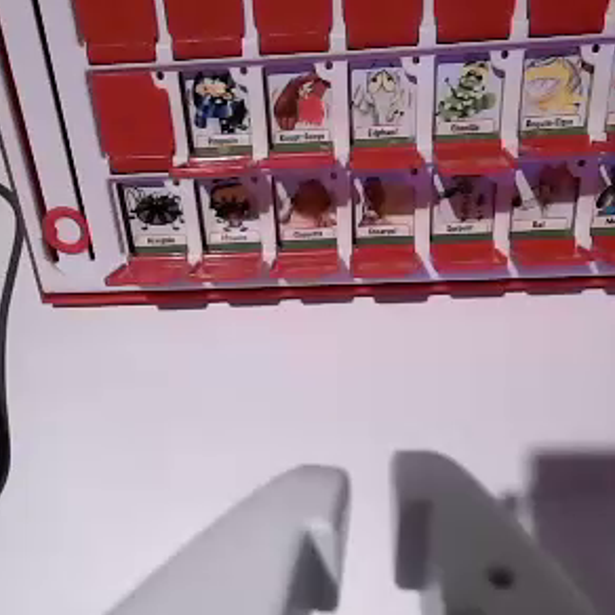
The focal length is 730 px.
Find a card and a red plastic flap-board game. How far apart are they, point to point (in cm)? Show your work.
Card: pixel (559, 78), depth ≈ 26.4 cm
Red plastic flap-board game: pixel (253, 110), depth ≈ 27.5 cm
Difference across the image ≈ 11.1 cm
Depth difference = 27.5 − 26.4 = 1.1 cm
Straight-line distance = √(difference across the image² + depth difference²) = √(11.1² + 1.1²) = 11.2 cm
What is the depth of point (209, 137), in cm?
28.6
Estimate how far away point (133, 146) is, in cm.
28.2
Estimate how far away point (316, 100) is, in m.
0.274
